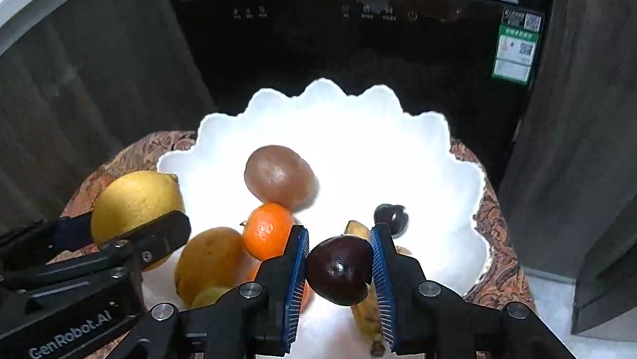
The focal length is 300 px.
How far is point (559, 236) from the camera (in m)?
0.428
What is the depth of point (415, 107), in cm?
39.7
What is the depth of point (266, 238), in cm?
21.0
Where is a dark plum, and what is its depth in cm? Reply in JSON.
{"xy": [339, 269], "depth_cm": 9.8}
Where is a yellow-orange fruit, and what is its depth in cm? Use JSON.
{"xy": [209, 262], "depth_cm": 20.7}
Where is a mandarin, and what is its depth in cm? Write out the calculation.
Position in the image: (267, 228)
Edges: (255, 259), (277, 203)
Size in pixels = sqrt((277 - 255)^2 + (259 - 203)^2) = 60 px
Physical size ≈ 4.6 cm
Distance = focal length * physical size / size in pixels = 300 * 4.6 / 60 = 23.0 cm
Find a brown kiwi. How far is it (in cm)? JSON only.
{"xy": [279, 177], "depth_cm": 24.1}
